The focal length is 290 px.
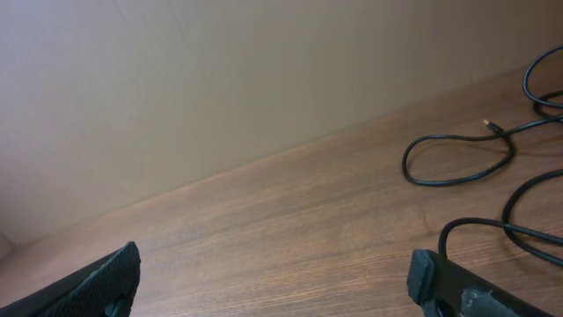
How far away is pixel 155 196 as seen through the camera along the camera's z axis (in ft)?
2.42

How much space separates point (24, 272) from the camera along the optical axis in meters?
0.67

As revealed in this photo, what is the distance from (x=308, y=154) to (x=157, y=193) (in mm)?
418

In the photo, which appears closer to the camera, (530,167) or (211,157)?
(530,167)

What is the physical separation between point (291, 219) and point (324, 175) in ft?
0.35

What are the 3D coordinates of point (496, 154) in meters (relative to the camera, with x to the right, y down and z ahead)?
(0.279, -0.004, 0.362)

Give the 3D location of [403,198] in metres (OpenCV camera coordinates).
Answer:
(0.159, 0.052, 0.363)

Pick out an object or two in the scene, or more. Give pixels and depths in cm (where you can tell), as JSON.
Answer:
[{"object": "cables", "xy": [407, 165]}, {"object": "plain beige wall", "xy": [219, 70], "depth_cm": 57.8}]

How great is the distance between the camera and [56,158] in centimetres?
71.3

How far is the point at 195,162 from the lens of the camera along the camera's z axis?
0.69 m

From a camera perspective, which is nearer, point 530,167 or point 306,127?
point 530,167

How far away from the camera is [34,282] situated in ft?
1.97

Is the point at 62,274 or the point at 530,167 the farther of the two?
the point at 62,274

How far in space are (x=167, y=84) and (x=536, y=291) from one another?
63.2 cm

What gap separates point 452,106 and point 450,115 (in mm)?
35

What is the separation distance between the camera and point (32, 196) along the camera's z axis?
2.559ft

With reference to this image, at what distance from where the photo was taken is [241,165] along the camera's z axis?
2.222ft

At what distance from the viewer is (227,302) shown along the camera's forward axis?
336 mm
